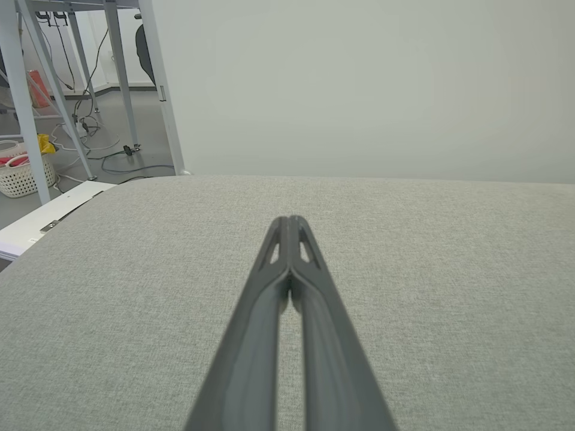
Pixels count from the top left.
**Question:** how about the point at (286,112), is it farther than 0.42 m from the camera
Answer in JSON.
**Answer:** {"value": true}

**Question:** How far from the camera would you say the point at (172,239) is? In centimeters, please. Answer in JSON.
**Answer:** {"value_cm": 33.6}

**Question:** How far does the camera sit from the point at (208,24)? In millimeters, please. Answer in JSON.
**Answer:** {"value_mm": 564}

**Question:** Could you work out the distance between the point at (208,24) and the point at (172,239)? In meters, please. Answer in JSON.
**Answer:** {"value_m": 0.473}

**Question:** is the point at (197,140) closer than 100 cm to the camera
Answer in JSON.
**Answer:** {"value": true}

